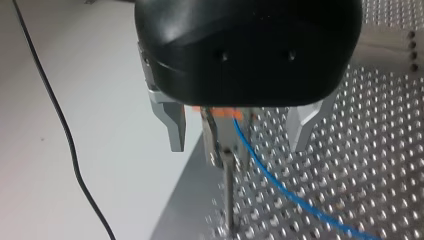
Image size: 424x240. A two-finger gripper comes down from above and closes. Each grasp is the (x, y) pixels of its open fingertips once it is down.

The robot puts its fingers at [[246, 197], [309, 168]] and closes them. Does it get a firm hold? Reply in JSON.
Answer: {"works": false, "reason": "slips"}

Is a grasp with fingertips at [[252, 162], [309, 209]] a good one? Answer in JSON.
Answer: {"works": true}

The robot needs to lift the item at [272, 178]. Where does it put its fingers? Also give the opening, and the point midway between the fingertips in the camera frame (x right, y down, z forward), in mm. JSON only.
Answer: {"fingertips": [[247, 165], [313, 201]], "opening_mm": 79, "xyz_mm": [69, 57, 330]}

